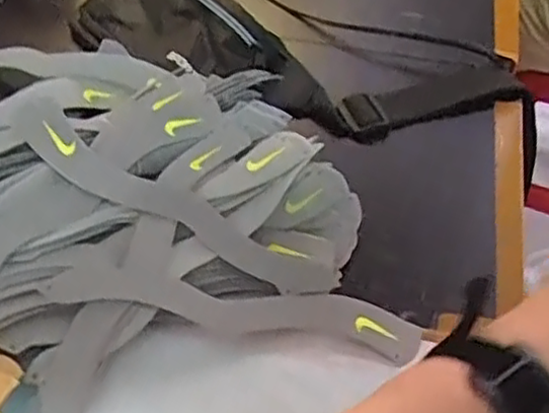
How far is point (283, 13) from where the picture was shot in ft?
2.444

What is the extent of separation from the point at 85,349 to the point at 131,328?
2.8 cm

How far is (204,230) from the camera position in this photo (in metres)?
0.473

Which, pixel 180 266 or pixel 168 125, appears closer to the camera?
pixel 180 266

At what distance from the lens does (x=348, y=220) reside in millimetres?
514

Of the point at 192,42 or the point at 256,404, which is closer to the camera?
the point at 256,404

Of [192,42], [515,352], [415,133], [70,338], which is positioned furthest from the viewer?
[192,42]

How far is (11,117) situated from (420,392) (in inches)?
13.21

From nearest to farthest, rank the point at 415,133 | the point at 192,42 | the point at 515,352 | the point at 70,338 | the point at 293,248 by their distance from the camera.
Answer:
the point at 515,352, the point at 70,338, the point at 293,248, the point at 415,133, the point at 192,42

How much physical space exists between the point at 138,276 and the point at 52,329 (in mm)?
58

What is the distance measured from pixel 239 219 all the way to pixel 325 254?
6.5cm

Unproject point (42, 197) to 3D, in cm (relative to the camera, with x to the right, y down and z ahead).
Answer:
(-14.8, -0.6, 46.6)

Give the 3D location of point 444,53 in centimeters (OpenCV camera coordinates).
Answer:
(15.6, -14.1, 65.0)

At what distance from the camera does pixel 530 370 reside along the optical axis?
0.316 metres

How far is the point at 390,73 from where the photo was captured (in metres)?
0.676

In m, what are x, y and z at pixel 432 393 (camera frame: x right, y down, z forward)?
(0.067, 0.079, 0.305)

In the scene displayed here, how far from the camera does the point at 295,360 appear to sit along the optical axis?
17.66 inches

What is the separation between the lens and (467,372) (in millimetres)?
312

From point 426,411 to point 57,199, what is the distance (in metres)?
0.279

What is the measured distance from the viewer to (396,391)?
304 mm

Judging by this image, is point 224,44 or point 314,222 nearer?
point 314,222

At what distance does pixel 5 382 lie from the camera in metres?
0.409

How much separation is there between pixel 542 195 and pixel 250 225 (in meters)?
1.114
